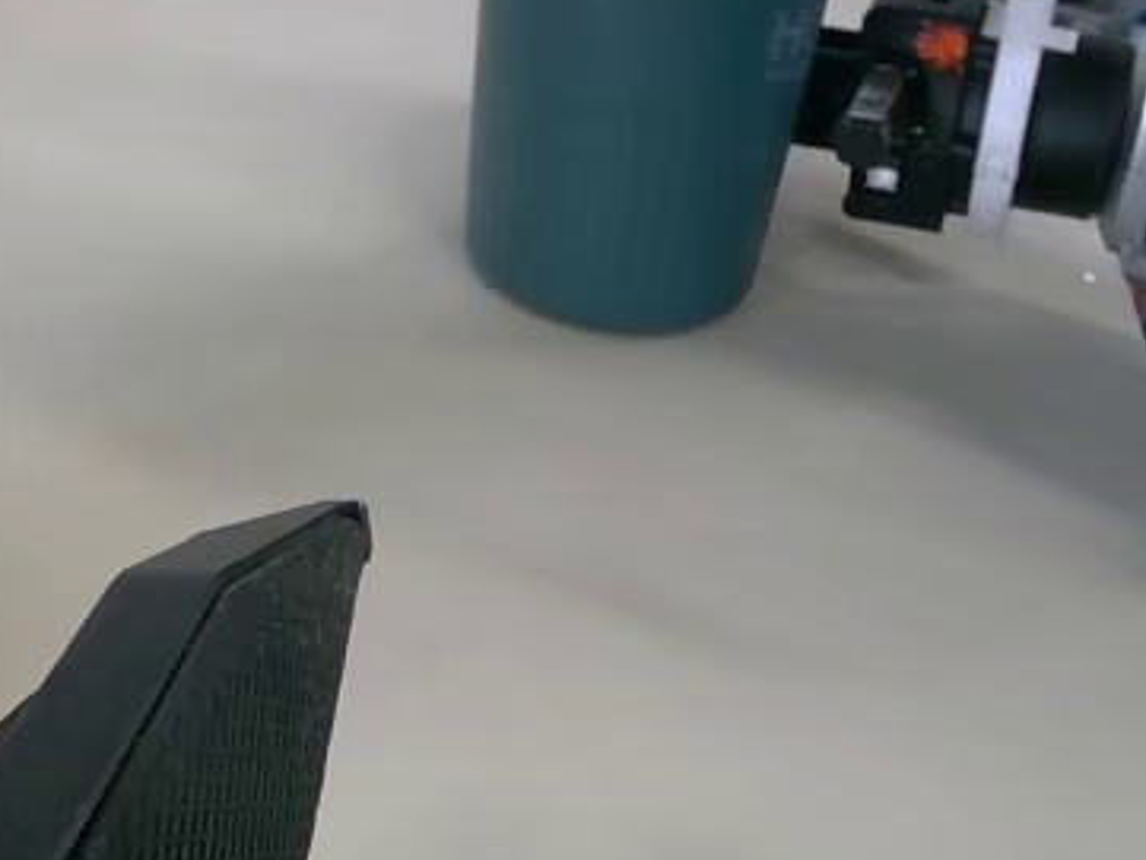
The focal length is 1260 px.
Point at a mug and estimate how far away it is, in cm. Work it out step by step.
Position in the image: (623, 77)
Endpoints: (478, 45), (791, 128)
Size in the image = sqrt((791 - 478)^2 + (128 - 45)^2) = 324 px
Actual size ≈ 7.6 cm
Depth = focal length * actual size / size in the image = 1260 * 7.6 / 324 = 29.6 cm
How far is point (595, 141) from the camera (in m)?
0.285
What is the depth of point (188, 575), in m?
0.077
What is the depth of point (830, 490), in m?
0.277
